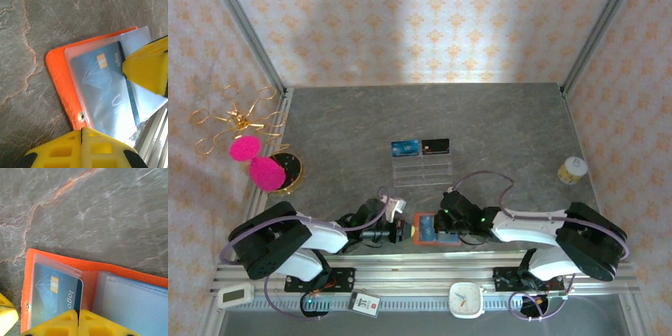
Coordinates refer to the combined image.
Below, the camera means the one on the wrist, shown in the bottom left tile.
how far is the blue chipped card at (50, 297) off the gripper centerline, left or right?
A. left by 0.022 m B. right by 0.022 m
A. left by 0.022 m
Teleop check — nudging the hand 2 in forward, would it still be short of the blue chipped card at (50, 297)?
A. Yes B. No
B. No
